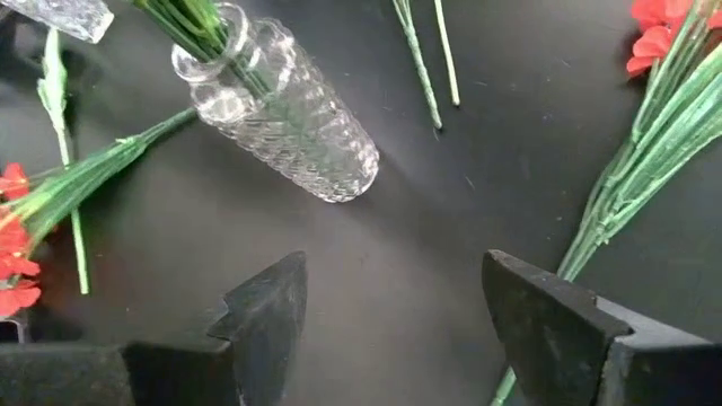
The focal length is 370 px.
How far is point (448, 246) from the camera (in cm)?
21.7
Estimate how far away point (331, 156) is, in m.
0.19
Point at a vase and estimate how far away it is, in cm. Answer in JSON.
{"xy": [264, 97], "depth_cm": 14.4}
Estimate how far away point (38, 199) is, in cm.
30.6
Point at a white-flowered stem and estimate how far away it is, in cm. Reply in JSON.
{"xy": [51, 85], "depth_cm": 38.4}
